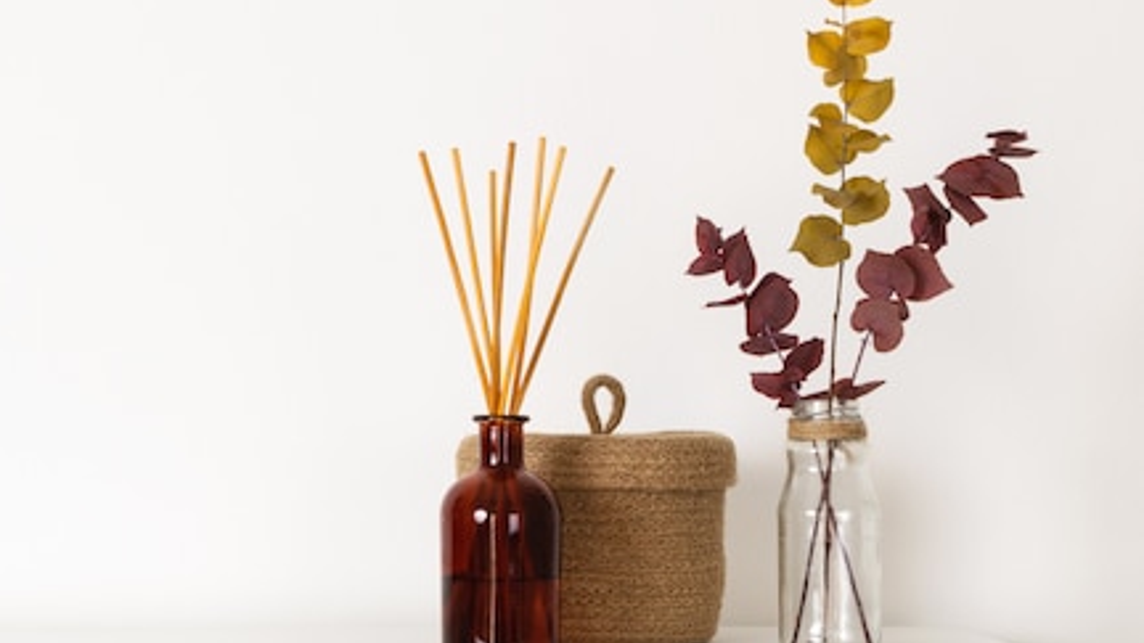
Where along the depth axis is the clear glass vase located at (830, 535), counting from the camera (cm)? Depth: 178 cm.
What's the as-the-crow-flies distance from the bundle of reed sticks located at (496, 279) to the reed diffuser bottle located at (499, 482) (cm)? The distance is about 12 cm.
